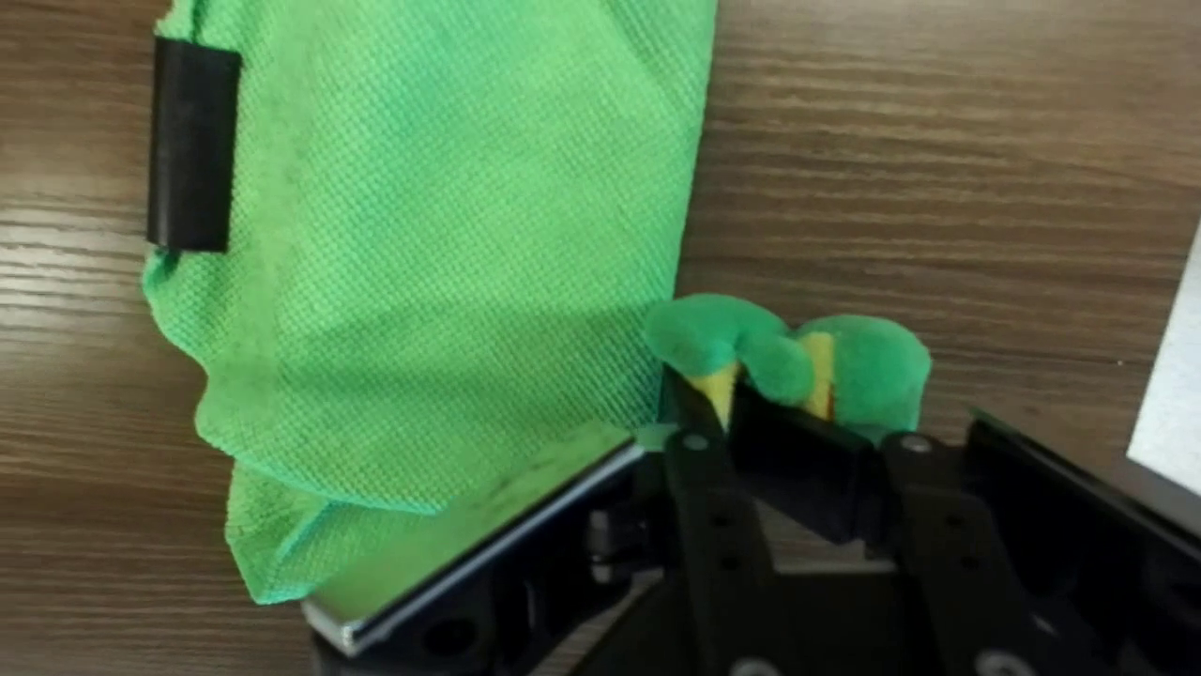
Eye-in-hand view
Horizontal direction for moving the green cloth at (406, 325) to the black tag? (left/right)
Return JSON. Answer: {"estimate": "left"}
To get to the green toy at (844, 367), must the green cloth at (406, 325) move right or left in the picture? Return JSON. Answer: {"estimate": "right"}
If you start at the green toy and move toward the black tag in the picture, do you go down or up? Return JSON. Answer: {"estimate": "up"}
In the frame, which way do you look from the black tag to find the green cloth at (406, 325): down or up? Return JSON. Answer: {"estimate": "down"}
